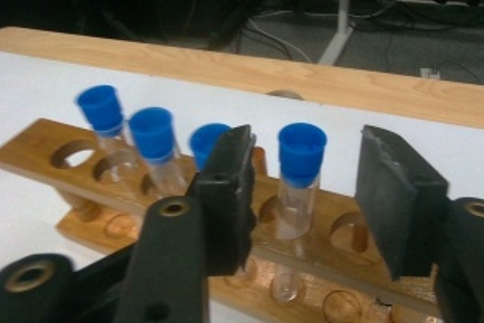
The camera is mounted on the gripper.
If you stood in front of the camera facing into its lens, which hand would be on the side of the blue-capped test tube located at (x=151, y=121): left or right?
Answer:
Right.
If this photo were flipped left-to-right, would the blue cap located at (x=301, y=137) appear to the left or right of the blue-capped test tube?
Answer:
Left.
